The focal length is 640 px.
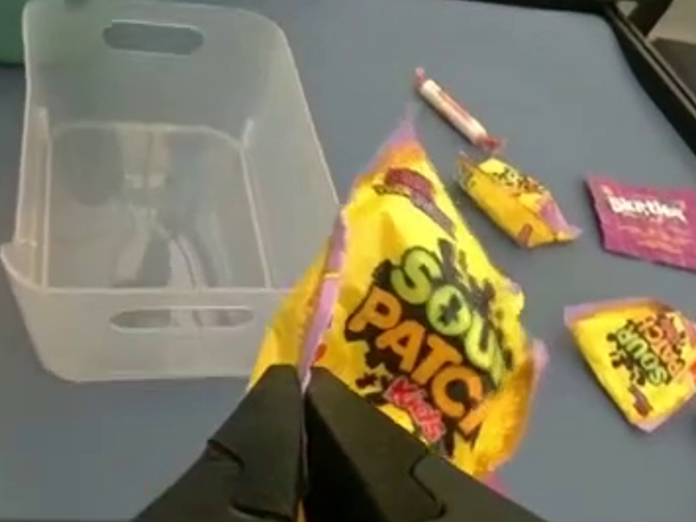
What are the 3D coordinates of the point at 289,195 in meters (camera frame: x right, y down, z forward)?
(-0.032, -0.034, 0.332)

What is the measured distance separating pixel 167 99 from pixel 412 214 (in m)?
0.29

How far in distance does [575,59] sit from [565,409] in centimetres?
36.6

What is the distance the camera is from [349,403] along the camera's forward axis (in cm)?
8.9

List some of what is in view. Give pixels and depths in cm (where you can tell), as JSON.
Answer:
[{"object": "clear bin", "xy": [149, 187]}, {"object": "yellow packet", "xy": [422, 332], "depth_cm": 12.8}]

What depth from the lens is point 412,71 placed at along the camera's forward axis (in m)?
0.52

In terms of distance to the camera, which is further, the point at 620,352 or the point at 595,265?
the point at 595,265

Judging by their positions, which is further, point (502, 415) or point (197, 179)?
point (197, 179)

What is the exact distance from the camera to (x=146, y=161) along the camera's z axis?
1.222ft

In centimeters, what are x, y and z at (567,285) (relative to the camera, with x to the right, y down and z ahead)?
(13.2, 1.6, 42.0)

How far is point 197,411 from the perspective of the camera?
0.937ft

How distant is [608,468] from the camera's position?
0.34 meters

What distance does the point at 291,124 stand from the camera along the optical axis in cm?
33.1

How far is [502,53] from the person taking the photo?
57.5cm

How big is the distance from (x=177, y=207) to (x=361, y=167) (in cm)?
13.0

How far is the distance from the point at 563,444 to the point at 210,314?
19.7cm

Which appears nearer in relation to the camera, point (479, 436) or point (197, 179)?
point (479, 436)

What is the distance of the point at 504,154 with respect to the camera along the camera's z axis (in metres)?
0.49
